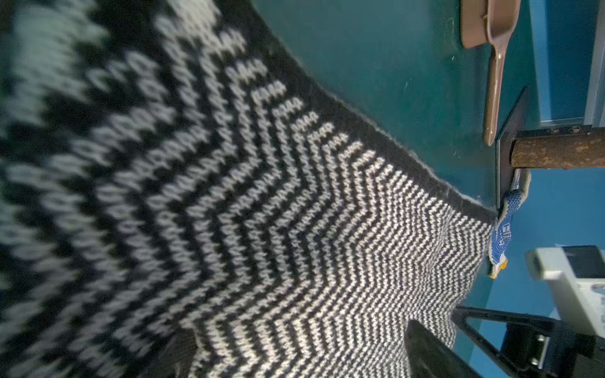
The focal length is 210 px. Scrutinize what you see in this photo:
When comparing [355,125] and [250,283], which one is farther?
[355,125]

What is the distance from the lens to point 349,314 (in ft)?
0.50

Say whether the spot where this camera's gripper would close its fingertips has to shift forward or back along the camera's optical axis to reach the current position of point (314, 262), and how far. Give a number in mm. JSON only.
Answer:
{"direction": "forward", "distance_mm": 32}

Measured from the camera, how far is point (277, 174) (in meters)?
0.10

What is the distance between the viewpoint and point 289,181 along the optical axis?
0.353ft

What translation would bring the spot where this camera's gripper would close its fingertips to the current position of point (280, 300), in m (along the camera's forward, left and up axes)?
(0.022, 0.011, -0.003)

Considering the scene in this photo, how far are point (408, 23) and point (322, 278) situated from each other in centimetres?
17.4

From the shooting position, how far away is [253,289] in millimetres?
108

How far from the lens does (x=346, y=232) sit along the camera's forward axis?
13.8 centimetres

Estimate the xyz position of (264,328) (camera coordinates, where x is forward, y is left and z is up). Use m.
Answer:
(0.114, 0.019, -0.066)

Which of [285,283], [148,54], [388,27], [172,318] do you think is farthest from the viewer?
[388,27]

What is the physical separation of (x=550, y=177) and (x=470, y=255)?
453mm

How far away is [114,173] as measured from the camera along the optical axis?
69 millimetres

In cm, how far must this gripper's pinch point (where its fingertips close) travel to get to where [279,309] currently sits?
2.7

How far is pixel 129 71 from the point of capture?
0.215ft

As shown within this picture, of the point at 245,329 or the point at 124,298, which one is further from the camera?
the point at 245,329

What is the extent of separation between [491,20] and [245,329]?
0.29 meters

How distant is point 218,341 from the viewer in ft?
0.33

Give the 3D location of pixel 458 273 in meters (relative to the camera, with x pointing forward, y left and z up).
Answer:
(0.244, -0.183, -0.082)

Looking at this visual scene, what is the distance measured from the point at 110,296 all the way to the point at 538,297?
0.73 metres

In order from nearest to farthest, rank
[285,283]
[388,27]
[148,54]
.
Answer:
1. [148,54]
2. [285,283]
3. [388,27]

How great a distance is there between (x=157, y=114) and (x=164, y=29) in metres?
0.03

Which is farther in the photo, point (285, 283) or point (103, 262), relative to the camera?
point (285, 283)

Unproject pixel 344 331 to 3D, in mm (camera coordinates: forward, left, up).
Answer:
(153, -32, -91)

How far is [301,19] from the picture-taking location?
0.330ft

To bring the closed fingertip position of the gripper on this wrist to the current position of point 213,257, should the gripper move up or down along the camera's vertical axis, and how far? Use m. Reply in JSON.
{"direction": "up", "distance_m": 0.026}

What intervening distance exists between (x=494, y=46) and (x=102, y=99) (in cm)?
28.4
